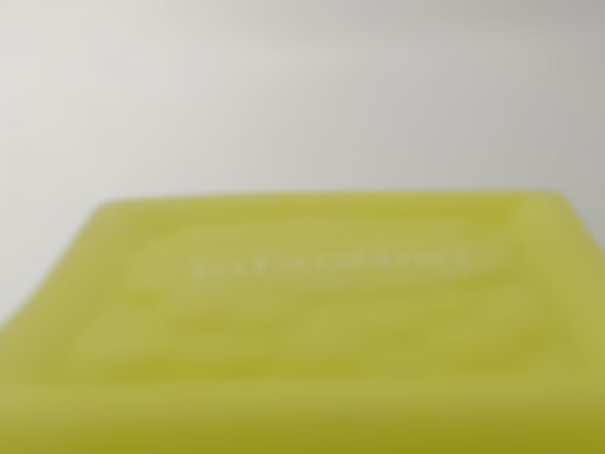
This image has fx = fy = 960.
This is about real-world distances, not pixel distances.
1. how far between the spot at pixel (483, 109) and the spot at pixel (136, 2)
A rough figure will do. Say it as you would aloud.
One hundred thirty-three millimetres.
2. Q: distance between the spot at pixel (556, 123) and the spot at pixel (79, 115)? A rough figure will do. Say it as you would aloud.
One hundred seventy-nine millimetres.
3. Estimate the distance between the camera and the spot at pixel (136, 2). A rough figure will do. Say it as you would aloud.
Three hundred fifty-six millimetres.
4. Tell me how far into the scene the spot at pixel (556, 123) sits, measured from the camera. A rough figure will do. Say it as you would aloud.
Three hundred fifty-eight millimetres.
5. Straight-line distance, the spot at pixel (544, 123) to the spot at pixel (594, 178)? A rough figure will do. Say it as you would aloud.
Twenty-nine millimetres.
6. Let me know the depth of the spot at pixel (483, 109). A rough figure will do. Say it as you would aloud.
Three hundred fifty-eight millimetres.
7. Please tell me the depth of the spot at pixel (312, 54) as seen from the camera. A rough figure will do. Say it as you would aloud.
Three hundred fifty-seven millimetres.
